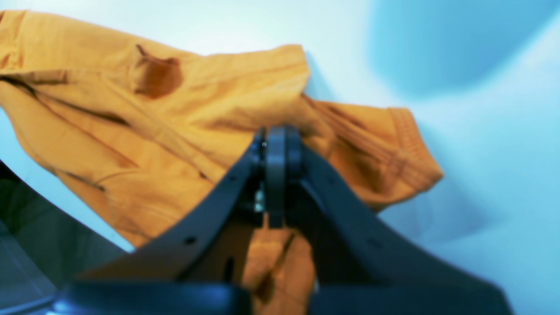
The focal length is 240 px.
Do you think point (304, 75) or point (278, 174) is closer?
point (278, 174)

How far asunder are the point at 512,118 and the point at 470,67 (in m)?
0.034

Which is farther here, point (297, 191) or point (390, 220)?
point (390, 220)

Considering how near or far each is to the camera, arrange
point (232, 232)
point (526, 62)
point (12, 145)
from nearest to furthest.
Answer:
point (232, 232)
point (526, 62)
point (12, 145)

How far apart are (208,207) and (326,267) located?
0.041m

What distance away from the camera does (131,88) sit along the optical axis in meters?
0.183

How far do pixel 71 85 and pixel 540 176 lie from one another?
32.4 centimetres

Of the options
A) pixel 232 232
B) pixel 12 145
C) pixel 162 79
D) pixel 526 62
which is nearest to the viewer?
pixel 232 232

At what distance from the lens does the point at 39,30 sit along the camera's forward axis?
0.219m

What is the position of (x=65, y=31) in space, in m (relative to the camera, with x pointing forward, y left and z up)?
(0.213, 0.195, 0.114)

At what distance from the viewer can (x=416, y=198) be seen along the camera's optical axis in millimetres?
134

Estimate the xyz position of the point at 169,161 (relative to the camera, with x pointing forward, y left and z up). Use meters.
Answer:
(0.180, 0.083, -0.003)

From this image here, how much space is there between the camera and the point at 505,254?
120 millimetres

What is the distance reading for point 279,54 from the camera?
0.524 ft

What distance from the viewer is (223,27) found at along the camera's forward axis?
18.8 centimetres

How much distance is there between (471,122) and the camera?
5.06 inches

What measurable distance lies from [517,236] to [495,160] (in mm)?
39

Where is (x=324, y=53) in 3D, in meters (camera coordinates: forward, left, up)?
(0.159, -0.029, 0.069)

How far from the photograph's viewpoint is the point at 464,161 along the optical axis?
12.8 centimetres

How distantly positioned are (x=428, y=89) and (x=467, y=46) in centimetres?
3.0

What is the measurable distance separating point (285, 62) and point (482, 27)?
11.1cm

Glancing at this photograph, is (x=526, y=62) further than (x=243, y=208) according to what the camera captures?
Yes

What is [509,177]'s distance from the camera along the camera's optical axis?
0.122 m
